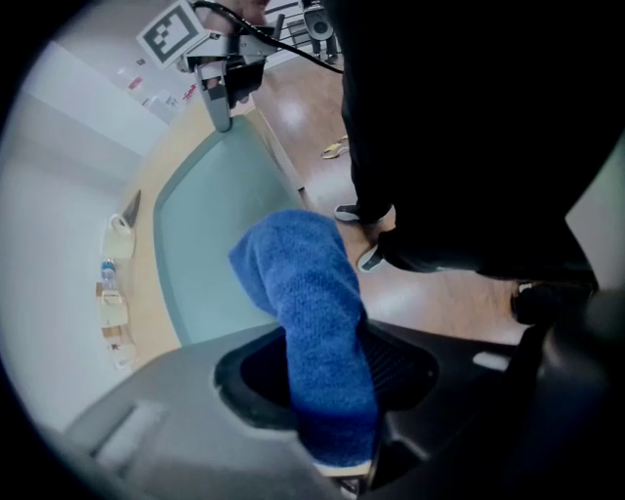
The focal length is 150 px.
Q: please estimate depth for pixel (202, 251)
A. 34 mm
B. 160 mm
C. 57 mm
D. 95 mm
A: B. 160 mm
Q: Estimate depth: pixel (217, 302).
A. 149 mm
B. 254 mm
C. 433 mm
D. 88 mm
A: A. 149 mm
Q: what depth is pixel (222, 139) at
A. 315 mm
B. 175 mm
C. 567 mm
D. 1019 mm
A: B. 175 mm
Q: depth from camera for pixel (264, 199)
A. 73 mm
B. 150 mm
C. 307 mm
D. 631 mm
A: B. 150 mm
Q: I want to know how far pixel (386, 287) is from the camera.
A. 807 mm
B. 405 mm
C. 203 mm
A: A. 807 mm
